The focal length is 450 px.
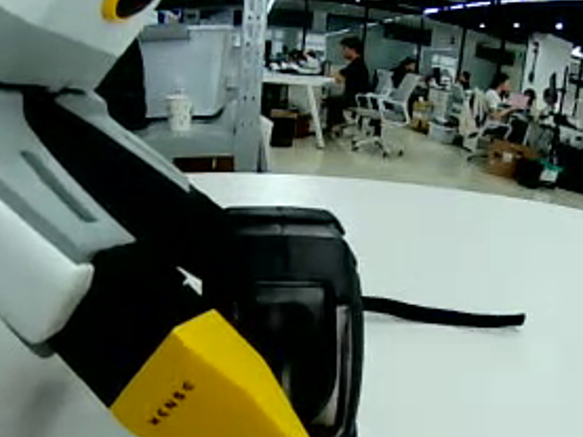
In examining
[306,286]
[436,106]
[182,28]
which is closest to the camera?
[306,286]

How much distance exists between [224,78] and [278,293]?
43.79 inches

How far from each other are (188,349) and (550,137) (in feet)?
17.010

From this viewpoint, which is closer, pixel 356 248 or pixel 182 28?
pixel 356 248

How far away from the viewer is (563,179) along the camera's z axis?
13.724 feet

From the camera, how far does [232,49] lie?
1.120m

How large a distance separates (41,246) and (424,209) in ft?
1.357

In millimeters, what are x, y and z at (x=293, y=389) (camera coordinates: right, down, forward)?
(0, 42, 104)

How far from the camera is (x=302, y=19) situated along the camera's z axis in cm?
591.6

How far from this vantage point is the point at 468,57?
5.690 metres

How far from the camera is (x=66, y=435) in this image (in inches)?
5.68

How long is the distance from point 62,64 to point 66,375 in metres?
0.139

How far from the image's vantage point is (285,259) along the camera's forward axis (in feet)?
0.379

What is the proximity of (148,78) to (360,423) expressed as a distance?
3.652ft

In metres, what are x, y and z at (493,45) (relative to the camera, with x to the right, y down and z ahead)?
(2.788, -2.617, 5.571)

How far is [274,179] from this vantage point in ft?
1.629

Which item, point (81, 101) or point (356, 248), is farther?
point (356, 248)

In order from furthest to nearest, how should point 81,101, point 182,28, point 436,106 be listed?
point 436,106
point 182,28
point 81,101

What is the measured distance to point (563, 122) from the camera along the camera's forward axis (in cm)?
447.1

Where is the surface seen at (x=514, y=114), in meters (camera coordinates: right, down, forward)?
(2.489, -1.304, 4.555)

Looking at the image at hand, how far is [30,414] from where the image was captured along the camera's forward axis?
0.152 meters

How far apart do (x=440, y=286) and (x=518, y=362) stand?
0.084 meters
